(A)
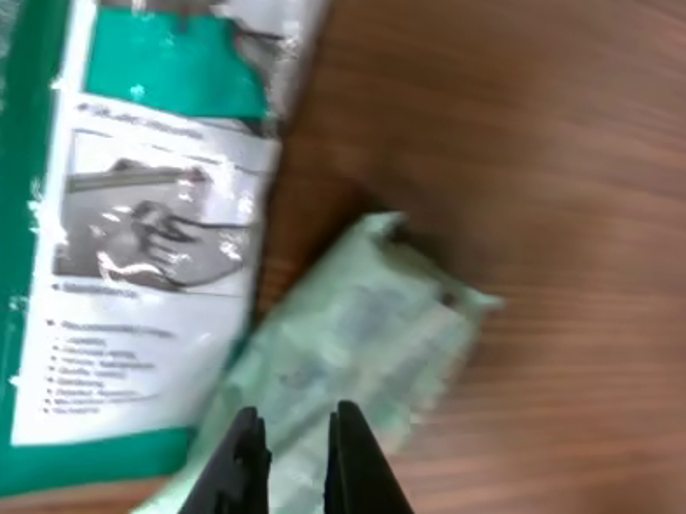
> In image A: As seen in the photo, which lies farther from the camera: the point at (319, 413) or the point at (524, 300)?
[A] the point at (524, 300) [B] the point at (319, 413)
[A] the point at (524, 300)
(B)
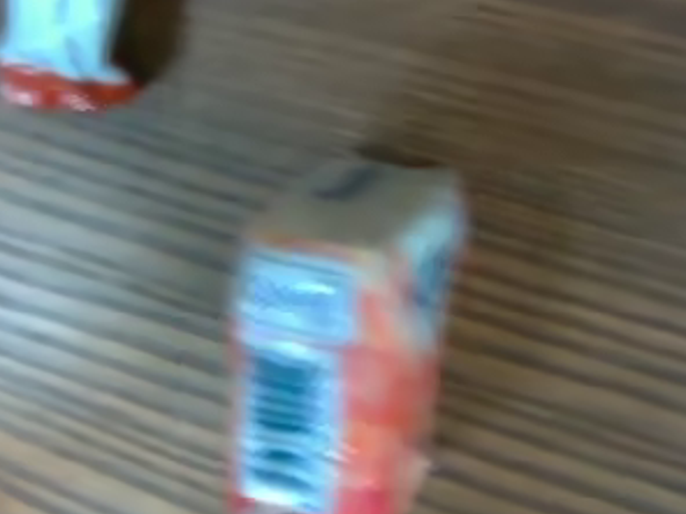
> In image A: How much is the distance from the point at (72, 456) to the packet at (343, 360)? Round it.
3 in
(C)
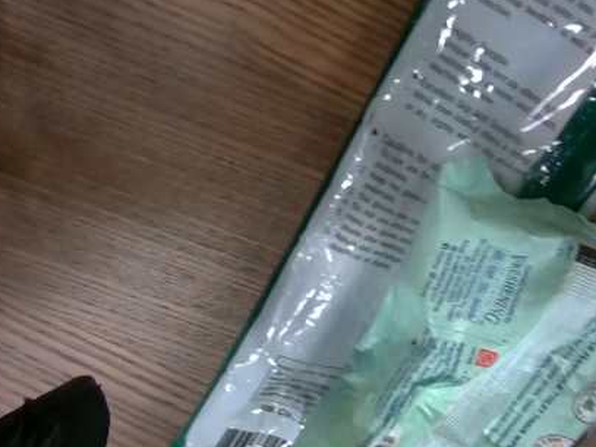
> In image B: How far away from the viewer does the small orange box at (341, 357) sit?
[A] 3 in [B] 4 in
[B] 4 in
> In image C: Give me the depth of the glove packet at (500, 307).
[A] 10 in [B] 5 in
[B] 5 in
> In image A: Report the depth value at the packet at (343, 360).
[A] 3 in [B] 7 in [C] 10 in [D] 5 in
[B] 7 in
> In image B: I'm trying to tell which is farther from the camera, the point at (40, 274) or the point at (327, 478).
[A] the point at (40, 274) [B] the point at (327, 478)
[A] the point at (40, 274)
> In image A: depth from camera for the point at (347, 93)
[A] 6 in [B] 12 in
[A] 6 in
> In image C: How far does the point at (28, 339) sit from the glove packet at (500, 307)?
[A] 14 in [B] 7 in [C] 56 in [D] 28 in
[B] 7 in
